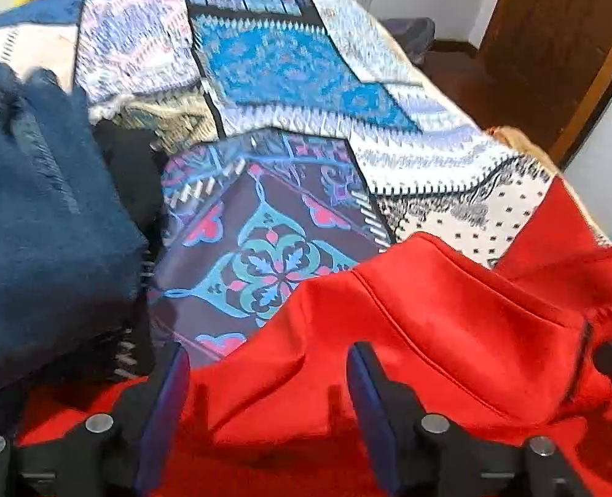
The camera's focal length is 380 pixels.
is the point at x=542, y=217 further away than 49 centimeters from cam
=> No
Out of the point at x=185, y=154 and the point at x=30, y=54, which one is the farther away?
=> point at x=30, y=54
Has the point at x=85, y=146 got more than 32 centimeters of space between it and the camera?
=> No
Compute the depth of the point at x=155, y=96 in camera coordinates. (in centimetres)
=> 37.6
